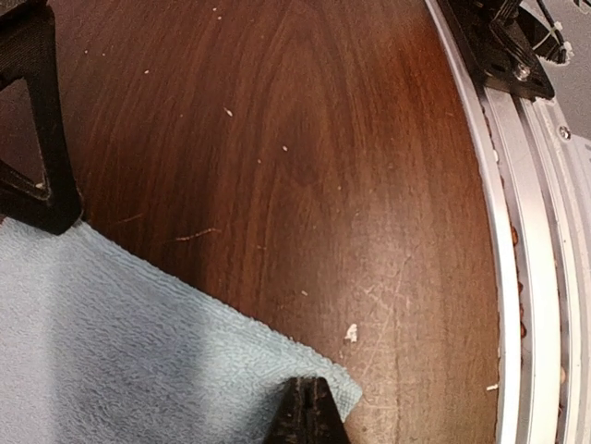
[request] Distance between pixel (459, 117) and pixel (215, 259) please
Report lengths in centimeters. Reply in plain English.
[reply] The segment joining pixel (459, 117) and pixel (215, 259) has a length of 13.6 centimeters.
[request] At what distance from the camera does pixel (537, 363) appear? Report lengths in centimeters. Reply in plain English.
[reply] The depth of pixel (537, 363) is 10.7 centimeters.
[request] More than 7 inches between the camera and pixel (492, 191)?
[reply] nope
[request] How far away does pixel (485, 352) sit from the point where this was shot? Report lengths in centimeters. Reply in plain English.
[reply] The estimated depth of pixel (485, 352) from the camera is 10.8 centimeters.
